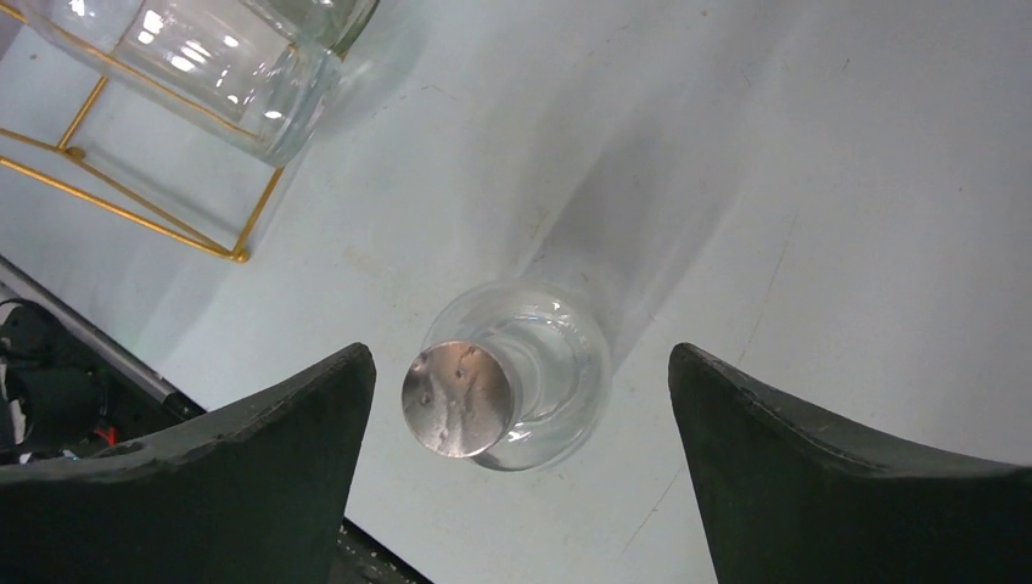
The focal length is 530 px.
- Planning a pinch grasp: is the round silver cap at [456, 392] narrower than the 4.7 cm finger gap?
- Yes
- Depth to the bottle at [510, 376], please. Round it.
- 15 cm
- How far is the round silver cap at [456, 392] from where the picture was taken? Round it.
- 15 cm
